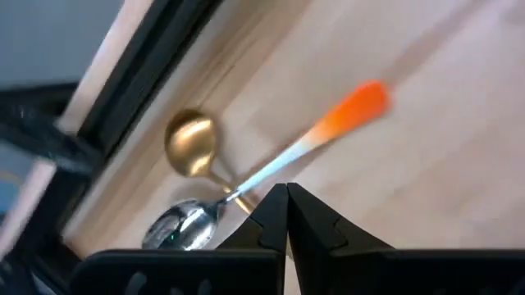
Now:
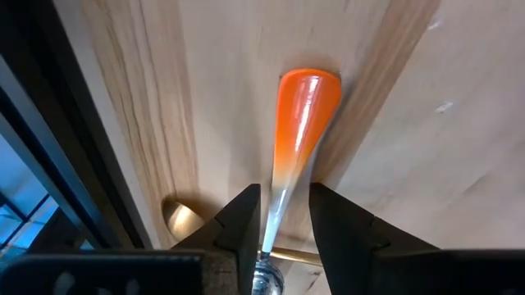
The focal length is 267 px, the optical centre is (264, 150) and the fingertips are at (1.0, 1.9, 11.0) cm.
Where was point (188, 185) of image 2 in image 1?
[214, 107]
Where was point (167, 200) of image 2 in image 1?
[188, 112]
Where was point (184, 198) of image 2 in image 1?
[206, 113]
